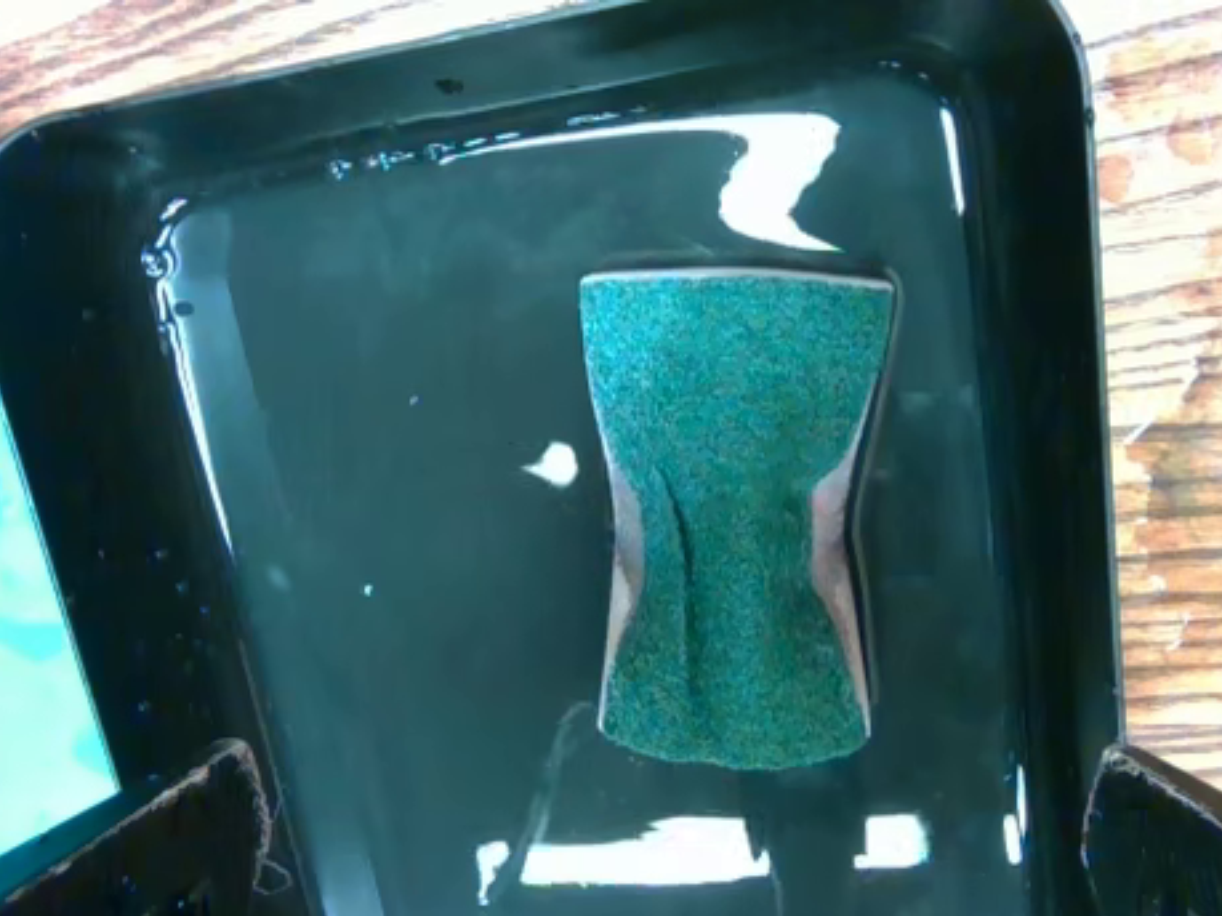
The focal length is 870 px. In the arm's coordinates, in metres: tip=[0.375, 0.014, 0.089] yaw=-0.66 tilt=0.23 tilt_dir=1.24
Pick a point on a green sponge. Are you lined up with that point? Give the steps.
Green sponge: pixel (733, 507)
Spot straight below the gripper: (700, 591)
Offset right in the image: about 0.006 m
Offset up in the image: about 0.016 m
Image right, in the arm's axes = (cos(yaw), sin(yaw)) = (cos(-0.66), sin(-0.66)) = (0.790, -0.613)
Image up, in the arm's axes = (-sin(yaw), cos(yaw)) = (0.613, 0.790)
Move = offset right * image right + offset up * image up = 0.006 * (0.790, -0.613) + 0.016 * (0.613, 0.790) = (0.015, 0.009) m
New position = tip + move = (0.375, 0.014) + (0.015, 0.009) = (0.390, 0.023) m
Length of the move = sqrt(0.015^2 + 0.009^2) = 0.017 m
Lined up (within 0.02 m)? 0.017 < 0.02, so yes
